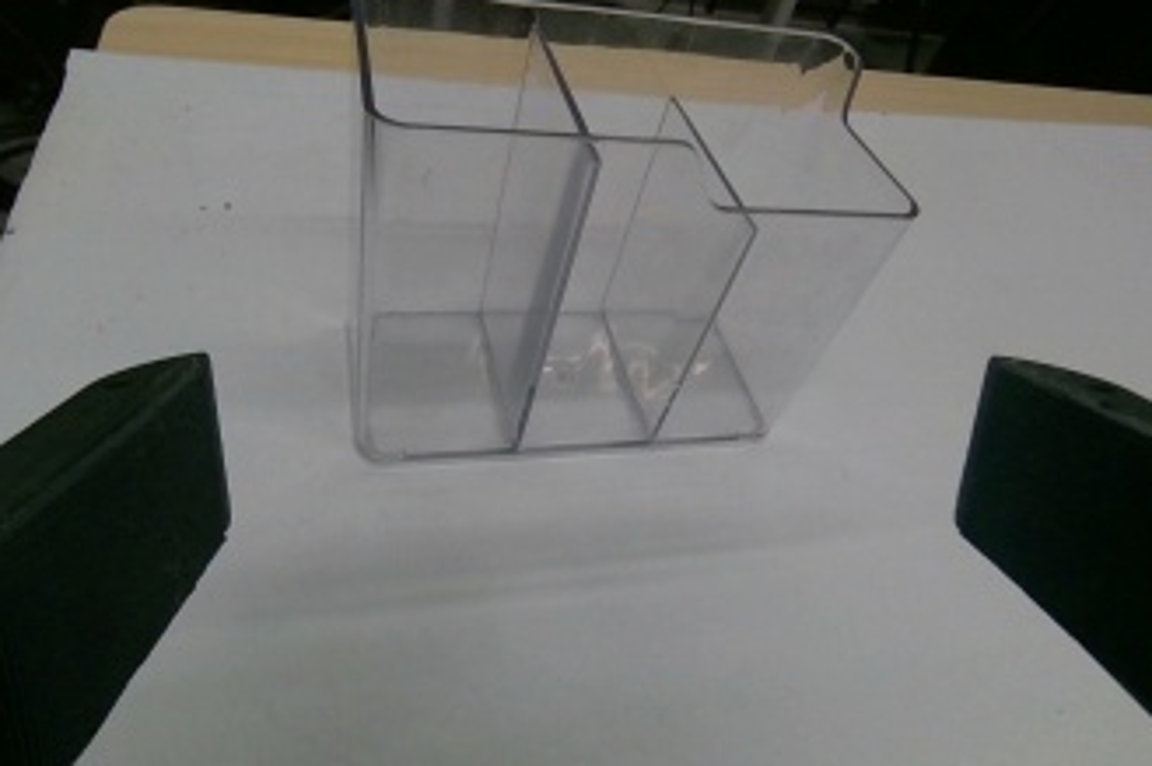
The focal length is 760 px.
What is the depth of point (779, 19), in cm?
164.2
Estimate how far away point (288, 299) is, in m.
0.242
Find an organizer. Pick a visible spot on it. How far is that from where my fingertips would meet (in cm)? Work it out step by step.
Where the fingertips would meet: at (610, 387), depth ≈ 11.2 cm
Organizer: at (632, 218), depth ≈ 15.7 cm
Ahead = object depth - fingertip depth = 15.7 - 11.2 = 4.5 cm
Right of the fingertips ≈ 0.8 cm
Down from the fingertips ≈ -3.4 cm
Total distance = sqrt(ahead^2 + right^2 + down^2) = sqrt(4.5^2 + 0.8^2 + (-3.4)^2) = 5.7 cm
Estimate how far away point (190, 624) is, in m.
0.169
